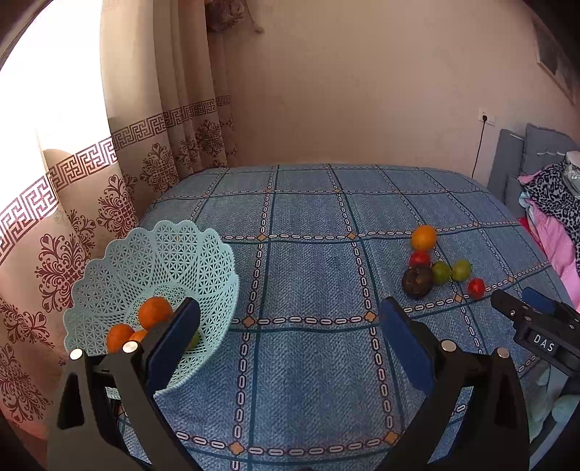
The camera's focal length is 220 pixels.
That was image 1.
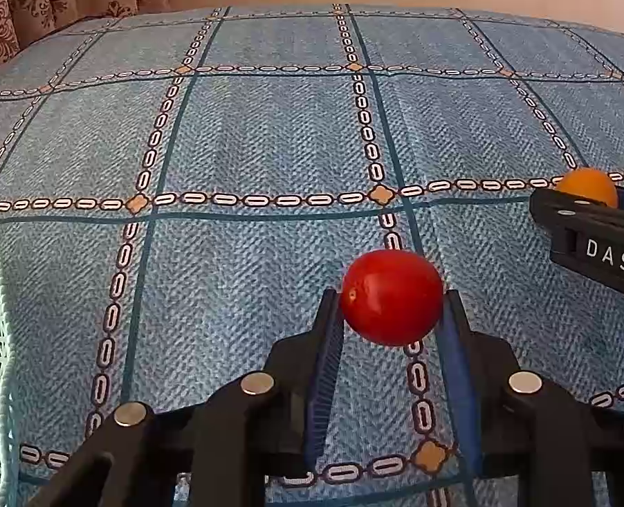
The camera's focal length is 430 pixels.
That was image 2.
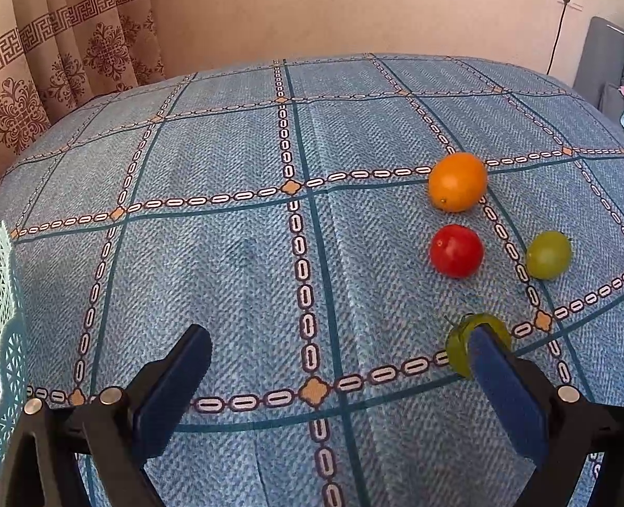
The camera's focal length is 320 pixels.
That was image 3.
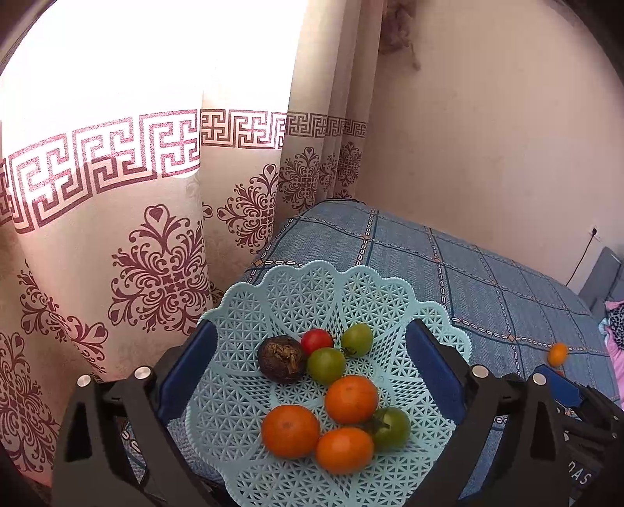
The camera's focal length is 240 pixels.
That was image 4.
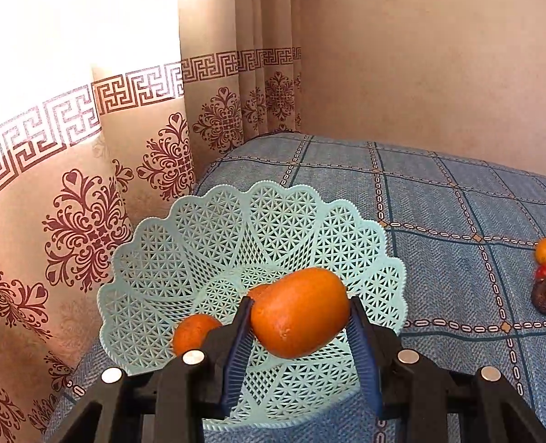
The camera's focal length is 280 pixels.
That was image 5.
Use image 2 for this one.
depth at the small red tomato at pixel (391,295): 0.107 metres
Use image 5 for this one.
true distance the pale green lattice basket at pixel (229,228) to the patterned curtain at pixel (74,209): 0.156 metres
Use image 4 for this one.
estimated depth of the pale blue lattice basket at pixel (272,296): 0.203 metres
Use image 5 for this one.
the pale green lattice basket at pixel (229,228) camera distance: 0.268 metres
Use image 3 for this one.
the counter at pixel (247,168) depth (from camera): 0.220 metres
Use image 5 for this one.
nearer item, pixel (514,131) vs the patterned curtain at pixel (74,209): The patterned curtain at pixel (74,209)
